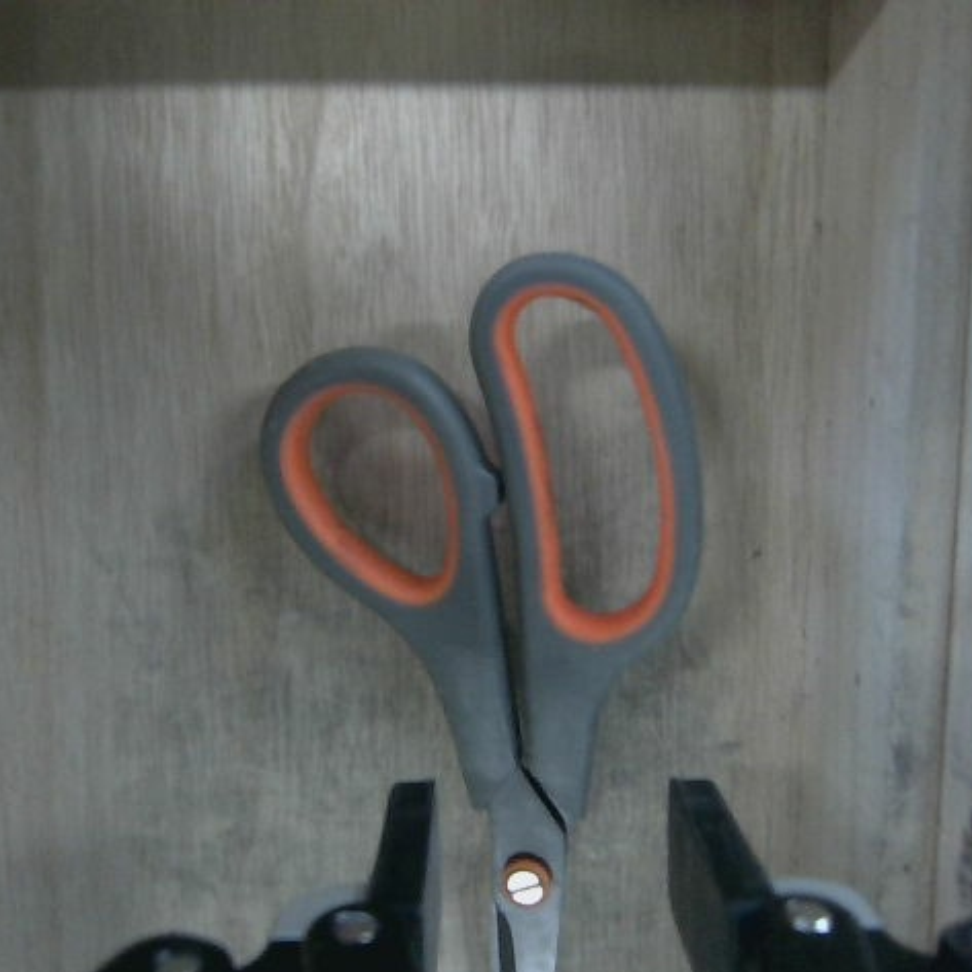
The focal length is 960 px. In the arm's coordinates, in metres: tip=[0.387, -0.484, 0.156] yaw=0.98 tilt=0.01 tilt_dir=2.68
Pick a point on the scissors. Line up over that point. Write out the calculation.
Scissors: at (525, 761)
Going straight down, the gripper lands at: (540, 757)
Offset right in the image ≈ -0.003 m
Offset up in the image ≈ -0.001 m
Image right, in the arm's axes = (cos(yaw), sin(yaw)) = (cos(0.98), sin(0.98)) = (0.557, 0.830)
Image up, in the arm's axes = (-sin(yaw), cos(yaw)) = (-0.830, 0.557)
Move = offset right × image right + offset up × image up = -0.003 × (0.557, 0.830) + (-0.001) × (-0.830, 0.557) = (-0.001, -0.003) m
Target = tip + move = (0.387, -0.484) + (-0.001, -0.003) = (0.386, -0.487) m
Distance to move = √((-0.001)² + (-0.003)²) = 0.003 m
Lined up already (within 0.02 m)? 0.003 < 0.02, so yes
